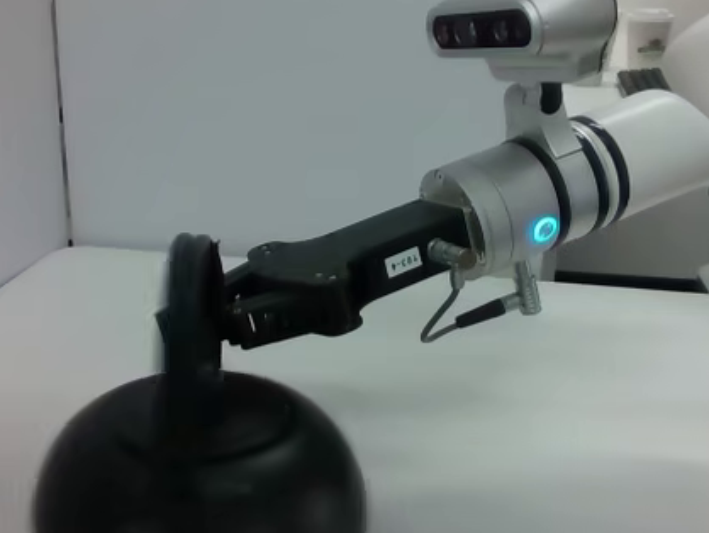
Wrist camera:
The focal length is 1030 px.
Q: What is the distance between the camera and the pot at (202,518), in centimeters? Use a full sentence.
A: In camera coordinates, the pot at (202,518) has a depth of 36.3cm.
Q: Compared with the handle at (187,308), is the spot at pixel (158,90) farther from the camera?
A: yep
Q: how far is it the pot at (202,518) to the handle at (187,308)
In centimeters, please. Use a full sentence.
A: Going straight from the pot at (202,518) to the handle at (187,308) covers 8.1cm.
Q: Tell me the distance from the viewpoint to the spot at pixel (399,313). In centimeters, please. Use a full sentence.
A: The picture puts the spot at pixel (399,313) at a depth of 75.3cm.
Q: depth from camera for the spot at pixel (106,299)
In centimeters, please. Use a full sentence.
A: The camera is separated from the spot at pixel (106,299) by 76.5cm.
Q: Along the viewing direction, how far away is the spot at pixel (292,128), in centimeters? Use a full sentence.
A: The camera is separated from the spot at pixel (292,128) by 82.4cm.
